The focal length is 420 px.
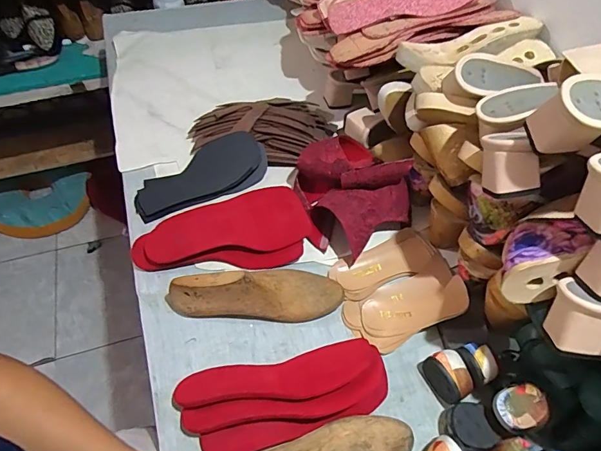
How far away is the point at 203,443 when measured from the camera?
0.506 m

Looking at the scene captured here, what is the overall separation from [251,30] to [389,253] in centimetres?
69.0

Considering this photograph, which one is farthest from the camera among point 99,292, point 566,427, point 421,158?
point 99,292

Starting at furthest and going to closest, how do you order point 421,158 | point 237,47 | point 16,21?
point 16,21 → point 237,47 → point 421,158

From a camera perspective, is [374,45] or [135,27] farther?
[135,27]

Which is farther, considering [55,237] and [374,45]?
[55,237]

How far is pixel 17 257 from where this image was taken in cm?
155.3

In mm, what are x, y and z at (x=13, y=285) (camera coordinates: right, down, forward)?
(-1017, 212, 1499)

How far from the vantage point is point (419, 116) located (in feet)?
1.961

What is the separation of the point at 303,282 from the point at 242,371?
0.147m

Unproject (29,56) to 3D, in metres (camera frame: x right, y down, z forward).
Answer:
(-0.748, -0.465, 1.154)

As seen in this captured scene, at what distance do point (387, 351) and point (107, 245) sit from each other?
50.84 inches

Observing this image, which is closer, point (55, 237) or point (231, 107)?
point (231, 107)

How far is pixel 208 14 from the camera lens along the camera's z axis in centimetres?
104.8

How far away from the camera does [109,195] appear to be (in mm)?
1664

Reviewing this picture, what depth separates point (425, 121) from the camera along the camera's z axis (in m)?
0.594

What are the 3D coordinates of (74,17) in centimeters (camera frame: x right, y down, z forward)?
(-64.2, -59.2, 118.7)

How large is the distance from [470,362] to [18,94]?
4.087ft

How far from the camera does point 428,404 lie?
54.6cm

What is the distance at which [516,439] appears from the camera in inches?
18.40

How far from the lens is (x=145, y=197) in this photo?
69.1 cm

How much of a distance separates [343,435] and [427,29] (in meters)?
0.628

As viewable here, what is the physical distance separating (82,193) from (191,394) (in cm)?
142.0
